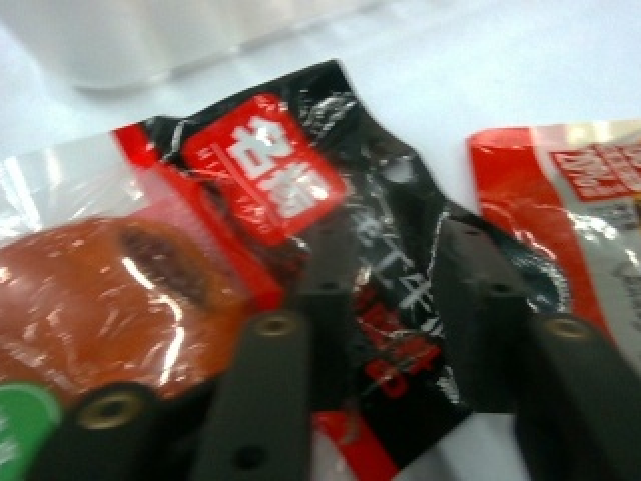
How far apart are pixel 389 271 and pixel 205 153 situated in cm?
6.4

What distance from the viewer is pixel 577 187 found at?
10.7 cm

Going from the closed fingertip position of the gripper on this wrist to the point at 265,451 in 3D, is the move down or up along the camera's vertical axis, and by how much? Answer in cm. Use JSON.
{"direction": "down", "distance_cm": 1.7}

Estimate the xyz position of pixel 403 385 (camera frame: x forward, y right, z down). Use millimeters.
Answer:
(101, 20, 34)

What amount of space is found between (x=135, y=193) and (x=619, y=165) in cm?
13.4

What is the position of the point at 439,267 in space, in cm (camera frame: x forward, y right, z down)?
(8.8, 2.5, 0.6)

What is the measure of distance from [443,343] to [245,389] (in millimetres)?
61

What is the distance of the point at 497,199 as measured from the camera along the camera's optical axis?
0.110 metres

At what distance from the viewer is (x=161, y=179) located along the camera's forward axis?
125 millimetres

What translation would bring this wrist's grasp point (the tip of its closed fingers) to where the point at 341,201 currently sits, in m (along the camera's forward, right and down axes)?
(0.003, -0.011, -0.017)

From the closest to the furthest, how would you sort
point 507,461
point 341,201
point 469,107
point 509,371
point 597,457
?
point 597,457
point 509,371
point 507,461
point 341,201
point 469,107

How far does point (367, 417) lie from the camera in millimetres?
98

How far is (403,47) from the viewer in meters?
0.155

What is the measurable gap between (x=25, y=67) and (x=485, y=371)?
17.4 centimetres

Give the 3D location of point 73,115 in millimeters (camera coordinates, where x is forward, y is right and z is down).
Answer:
(145, -79, -40)

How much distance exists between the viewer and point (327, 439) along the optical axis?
96mm

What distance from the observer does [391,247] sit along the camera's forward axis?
97 mm

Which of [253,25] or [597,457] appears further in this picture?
[253,25]

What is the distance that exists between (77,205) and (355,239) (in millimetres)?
83

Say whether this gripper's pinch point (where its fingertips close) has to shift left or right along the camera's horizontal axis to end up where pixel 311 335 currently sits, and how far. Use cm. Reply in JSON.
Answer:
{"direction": "left", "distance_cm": 1.8}

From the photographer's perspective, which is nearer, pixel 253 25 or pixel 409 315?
pixel 409 315

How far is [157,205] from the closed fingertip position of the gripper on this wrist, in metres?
0.064

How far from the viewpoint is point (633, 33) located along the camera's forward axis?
15.5 cm

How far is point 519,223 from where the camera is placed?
10.5 cm

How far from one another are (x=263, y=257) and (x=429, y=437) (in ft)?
0.181

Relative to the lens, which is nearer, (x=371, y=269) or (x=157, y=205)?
(x=371, y=269)

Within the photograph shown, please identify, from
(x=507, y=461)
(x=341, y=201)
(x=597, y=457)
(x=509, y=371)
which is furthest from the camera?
(x=341, y=201)
